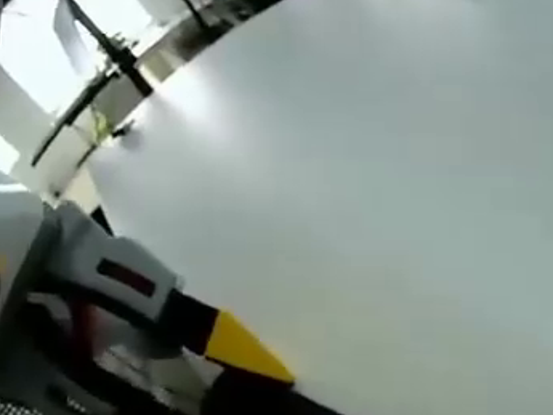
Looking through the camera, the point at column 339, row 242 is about 0.188 metres away.
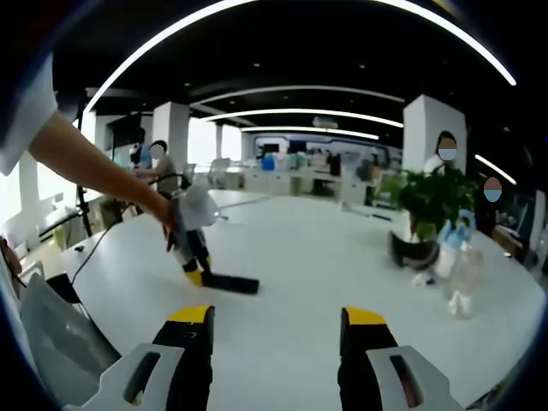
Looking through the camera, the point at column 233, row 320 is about 0.269 metres away.
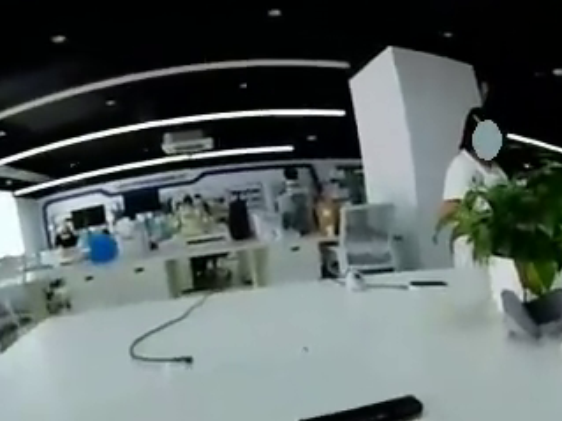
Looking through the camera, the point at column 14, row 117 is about 3.523 metres away.
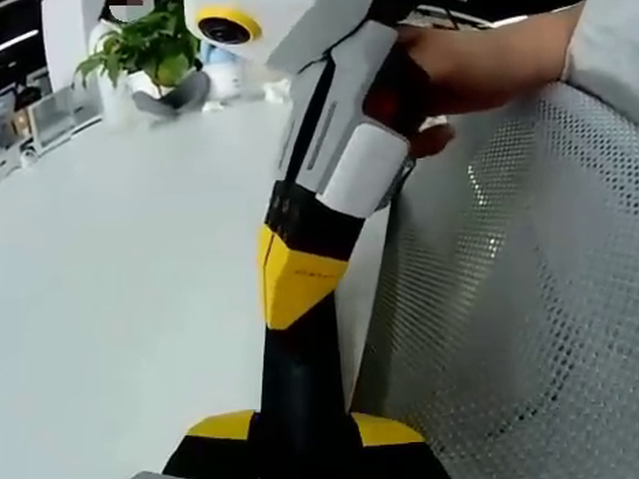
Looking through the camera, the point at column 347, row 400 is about 0.123 metres away.
